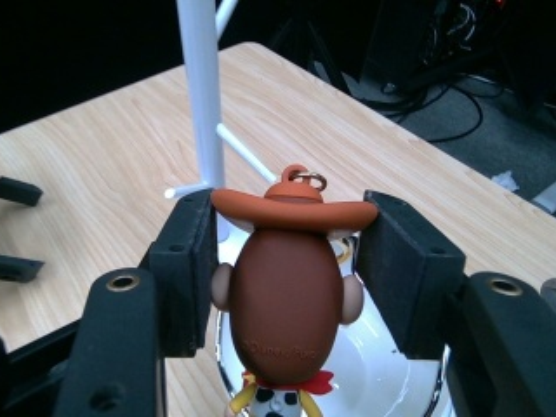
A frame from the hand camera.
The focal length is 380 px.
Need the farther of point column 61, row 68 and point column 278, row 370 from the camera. point column 61, row 68
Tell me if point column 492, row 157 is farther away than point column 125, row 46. Yes.
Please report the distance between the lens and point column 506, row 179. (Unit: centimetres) 129.7
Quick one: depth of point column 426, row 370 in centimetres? 20.1
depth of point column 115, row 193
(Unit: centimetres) 39.5
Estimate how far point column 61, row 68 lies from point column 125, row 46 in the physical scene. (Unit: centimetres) 15.4
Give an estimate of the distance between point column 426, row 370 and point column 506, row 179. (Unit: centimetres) 130.5
